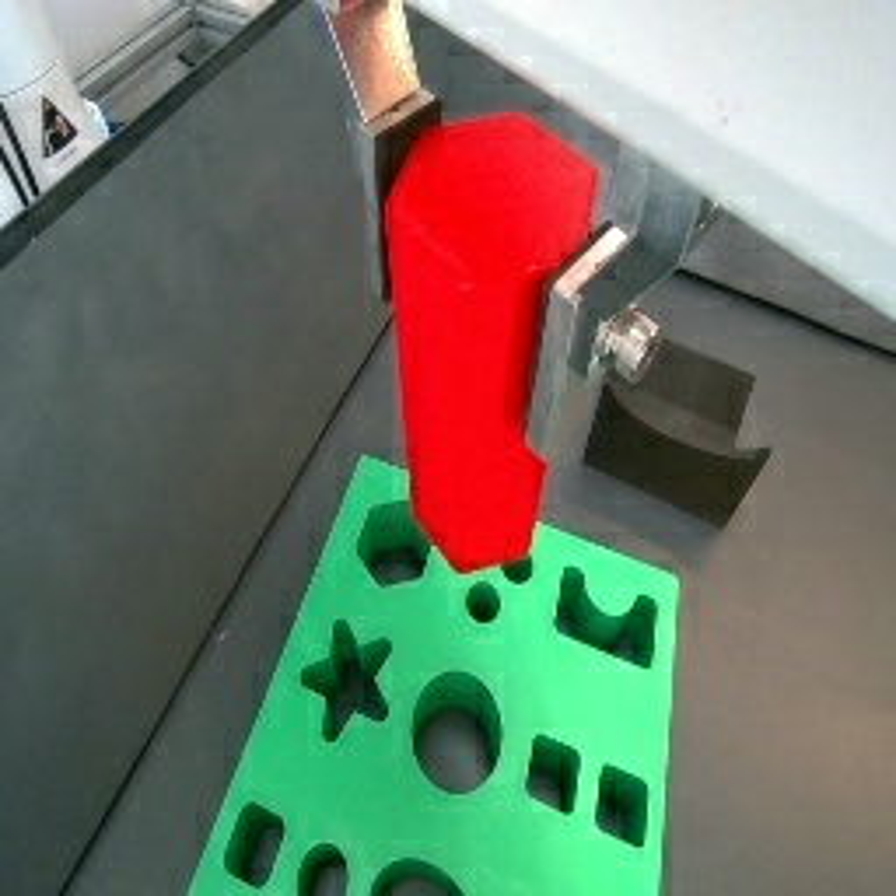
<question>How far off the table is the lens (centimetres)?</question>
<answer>approx. 37.5 cm</answer>
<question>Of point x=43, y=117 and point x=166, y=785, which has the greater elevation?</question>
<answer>point x=43, y=117</answer>
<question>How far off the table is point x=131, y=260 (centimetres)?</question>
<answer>approx. 13.3 cm</answer>
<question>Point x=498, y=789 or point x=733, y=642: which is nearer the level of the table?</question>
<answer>point x=733, y=642</answer>
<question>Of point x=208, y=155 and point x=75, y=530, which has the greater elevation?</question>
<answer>point x=208, y=155</answer>
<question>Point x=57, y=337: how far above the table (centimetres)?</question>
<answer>approx. 13.3 cm</answer>
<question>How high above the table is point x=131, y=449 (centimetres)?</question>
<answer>approx. 8.3 cm</answer>
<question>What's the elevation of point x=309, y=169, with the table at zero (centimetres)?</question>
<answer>approx. 10.1 cm</answer>
